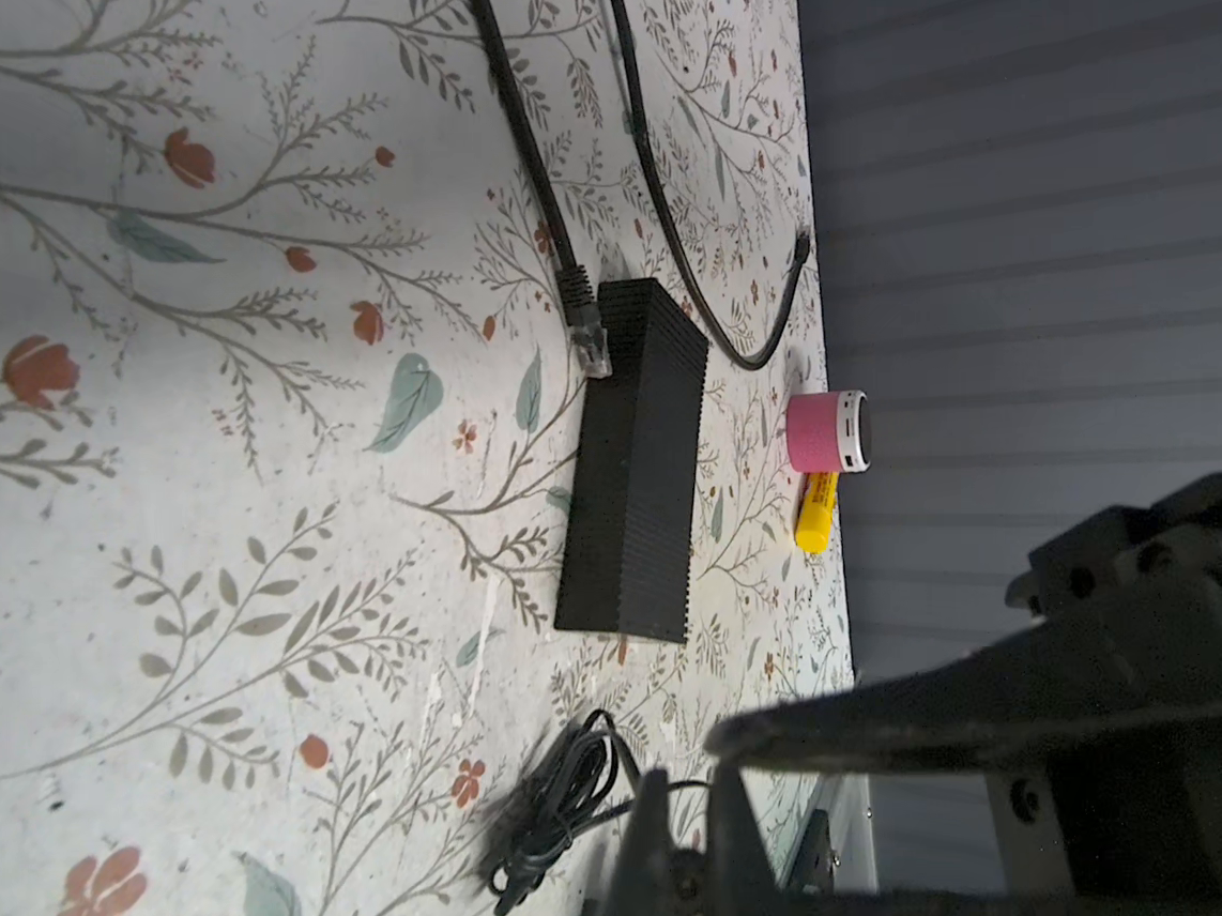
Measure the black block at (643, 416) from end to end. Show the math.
Real size ≈ 13.6 cm
Edges: (619, 633), (659, 284)
Apparent size = sqrt((659 - 619)^2 + (633 - 284)^2) = 351 px
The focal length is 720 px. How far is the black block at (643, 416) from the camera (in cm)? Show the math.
Distance = focal length * real size / apparent size = 720 * 13.6 / 351 = 27.9 cm
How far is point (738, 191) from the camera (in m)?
0.51
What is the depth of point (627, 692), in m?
0.33
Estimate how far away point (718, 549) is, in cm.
43.6
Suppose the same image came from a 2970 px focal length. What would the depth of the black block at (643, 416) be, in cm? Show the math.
Distance = focal length * real size / apparent size = 2970 * 13.6 / 351 = 115.1 cm
